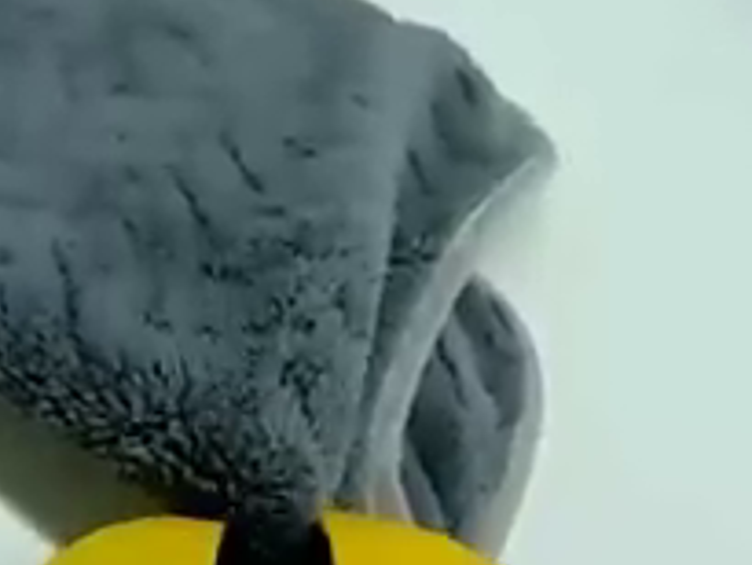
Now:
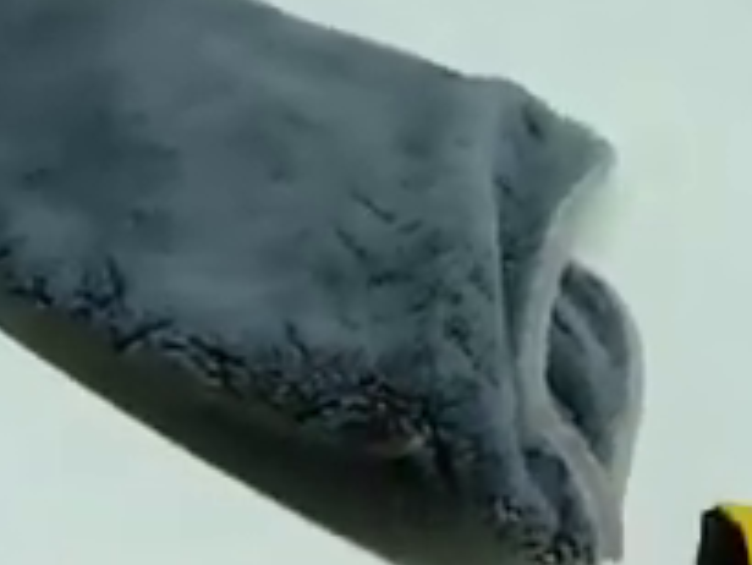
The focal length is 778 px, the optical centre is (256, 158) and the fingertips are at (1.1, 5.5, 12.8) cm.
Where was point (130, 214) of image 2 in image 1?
out of view
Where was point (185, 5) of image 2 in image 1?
out of view
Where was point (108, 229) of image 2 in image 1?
out of view
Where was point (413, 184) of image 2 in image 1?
[297, 146]
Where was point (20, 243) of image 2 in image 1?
out of view
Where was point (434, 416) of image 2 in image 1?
[235, 498]
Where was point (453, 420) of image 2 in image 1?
[263, 508]
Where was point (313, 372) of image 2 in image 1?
[87, 390]
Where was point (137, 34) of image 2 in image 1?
out of view
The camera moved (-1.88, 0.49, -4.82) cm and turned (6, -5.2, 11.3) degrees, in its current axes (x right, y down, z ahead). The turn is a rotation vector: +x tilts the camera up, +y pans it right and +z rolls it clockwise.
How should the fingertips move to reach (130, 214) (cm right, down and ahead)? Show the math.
Match in image 1: out of view, so can't triangulate
Depth ≈ 20.5 cm
Right of the camera = (x - centre x) × depth / focal length = (130 - 256) × 20.5 / 778 = -3.3 cm
Down from the camera = (y - centre y) × depth / focal length = (214 - 158) × 20.5 / 778 = 1.5 cm
From the fingertips = (right, down, depth) - fingertips = (-3.3, 1.5, 20.5) - (1.1, 5.5, 12.8) = (-4.4, -4.0, 7.7) cm
Would closing now pinch that exact spot? no
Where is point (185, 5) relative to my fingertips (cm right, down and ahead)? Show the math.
Match in image 1: out of view, so can't triangulate
Depth ≈ 31.4 cm
Right of the camera = (x - centre x) × depth / focal length = (185 - 256) × 31.4 / 778 = -2.9 cm
Down from the camera = (y - centre y) × depth / focal length = (5 - 158) × 31.4 / 778 = -6.2 cm
From the fingertips = (right, down, depth) - fingertips = (-2.9, -6.2, 31.4) - (1.1, 5.5, 12.8) = (-4.0, -11.7, 18.6) cm
Would closing now pinch that exact spot? no
